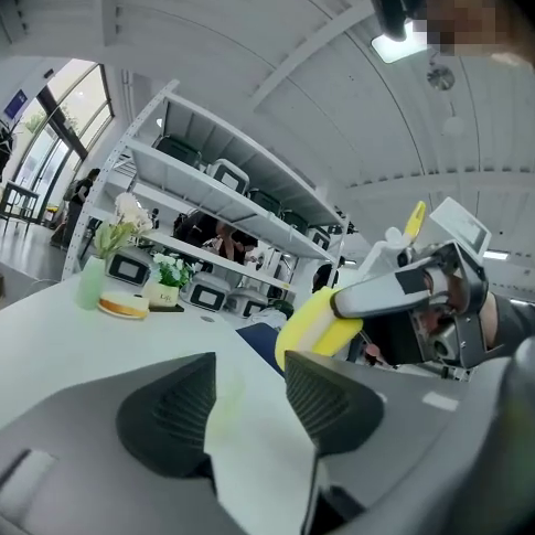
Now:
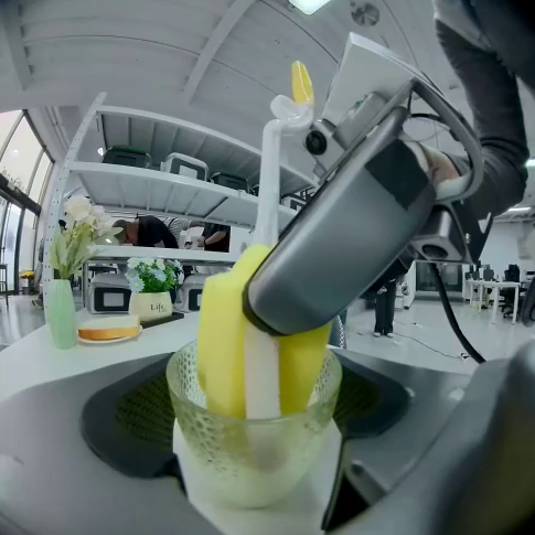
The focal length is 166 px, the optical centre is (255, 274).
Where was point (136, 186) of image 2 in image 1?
[180, 179]
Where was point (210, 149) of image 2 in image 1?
[256, 164]
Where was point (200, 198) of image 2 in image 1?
[233, 206]
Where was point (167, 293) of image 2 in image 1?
[176, 288]
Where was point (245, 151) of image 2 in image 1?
[288, 176]
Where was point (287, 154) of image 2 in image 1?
[327, 191]
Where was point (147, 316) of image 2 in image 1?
[155, 302]
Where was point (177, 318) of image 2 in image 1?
[178, 310]
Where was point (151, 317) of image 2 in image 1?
[158, 304]
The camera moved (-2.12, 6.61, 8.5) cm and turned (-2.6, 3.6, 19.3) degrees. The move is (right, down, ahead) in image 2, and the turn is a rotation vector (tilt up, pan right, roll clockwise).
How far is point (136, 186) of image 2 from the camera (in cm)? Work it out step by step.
Same point in image 1: (180, 179)
Lens distortion: too large to triangulate
Depth by eye ≈ 80.6 cm
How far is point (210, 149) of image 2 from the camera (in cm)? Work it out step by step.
Same point in image 1: (256, 164)
Lens distortion: too large to triangulate
Depth by eye ≈ 107.7 cm
